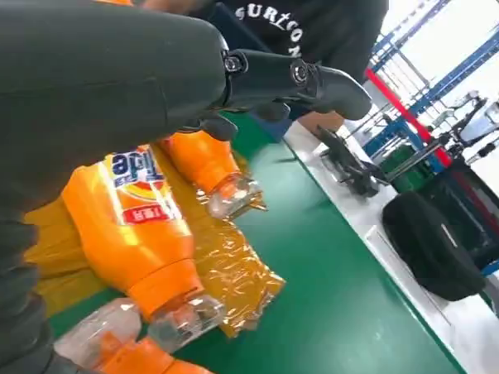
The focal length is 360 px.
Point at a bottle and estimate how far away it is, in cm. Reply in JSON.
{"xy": [154, 272], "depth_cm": 24.6}
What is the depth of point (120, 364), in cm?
21.2
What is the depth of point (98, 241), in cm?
24.7
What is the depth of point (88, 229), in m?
0.250
